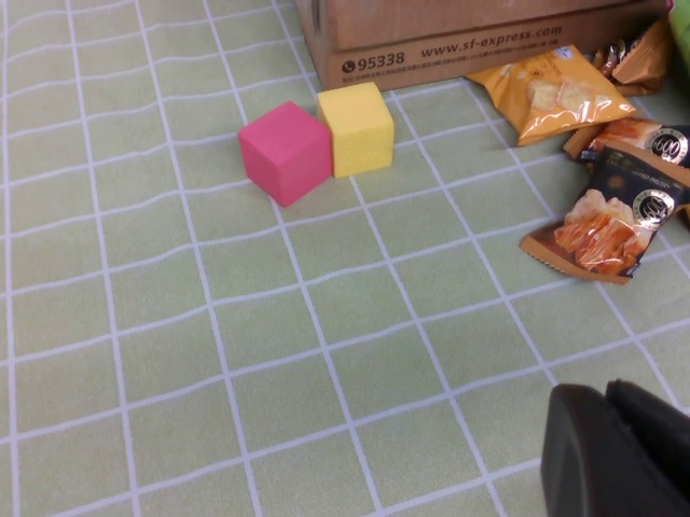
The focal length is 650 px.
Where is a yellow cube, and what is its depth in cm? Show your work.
Location: (356, 113)
Opposite edges: (348, 87), (367, 170)
Size in pixels = √((367 - 348)² + (170 - 87)²) = 85 px
Actual size ≈ 4.9 cm
Distance from the camera = focal length × actual size / size in pixels = 650 × 4.9 / 85 = 37.5 cm
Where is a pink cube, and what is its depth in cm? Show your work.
Location: (286, 144)
Opposite edges: (263, 116), (312, 189)
Size in pixels = √((312 - 263)² + (189 - 116)²) = 88 px
Actual size ≈ 5.0 cm
Distance from the camera = focal length × actual size / size in pixels = 650 × 5.0 / 88 = 36.9 cm
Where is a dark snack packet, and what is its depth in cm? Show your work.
Location: (636, 189)
Opposite edges: (566, 273), (656, 157)
Size in pixels = √((656 - 566)² + (273 - 157)²) = 147 px
Actual size ≈ 8.4 cm
Distance from the camera = focal length × actual size / size in pixels = 650 × 8.4 / 147 = 37.1 cm
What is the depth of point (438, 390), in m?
0.313
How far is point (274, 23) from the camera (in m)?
0.487
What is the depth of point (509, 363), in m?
0.321
